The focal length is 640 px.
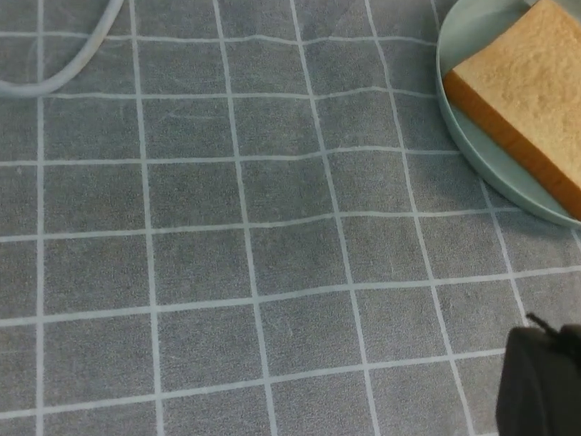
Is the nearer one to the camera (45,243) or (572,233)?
(45,243)

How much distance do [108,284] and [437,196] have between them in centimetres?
17.8

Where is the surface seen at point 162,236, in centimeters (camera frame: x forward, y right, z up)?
(30.2, -6.0, -0.8)

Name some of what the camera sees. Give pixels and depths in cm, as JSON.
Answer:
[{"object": "flat toasted bread slice", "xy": [544, 99], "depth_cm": 36.6}]

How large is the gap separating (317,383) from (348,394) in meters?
0.015

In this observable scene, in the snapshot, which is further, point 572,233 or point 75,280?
point 572,233

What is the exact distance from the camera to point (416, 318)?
318 millimetres

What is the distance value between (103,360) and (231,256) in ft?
0.241

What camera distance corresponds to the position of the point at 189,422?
0.889ft

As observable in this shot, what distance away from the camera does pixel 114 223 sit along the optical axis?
29.8 cm

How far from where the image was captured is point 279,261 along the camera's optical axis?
31.1 centimetres

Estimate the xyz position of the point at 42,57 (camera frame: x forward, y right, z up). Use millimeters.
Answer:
(324, -124, 80)

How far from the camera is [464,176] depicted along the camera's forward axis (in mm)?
360

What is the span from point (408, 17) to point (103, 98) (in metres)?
0.191

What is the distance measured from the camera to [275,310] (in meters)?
0.300

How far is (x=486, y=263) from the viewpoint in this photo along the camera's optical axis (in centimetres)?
34.0

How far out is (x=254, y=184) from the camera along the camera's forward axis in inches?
12.82

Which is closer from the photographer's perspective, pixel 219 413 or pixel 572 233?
pixel 219 413
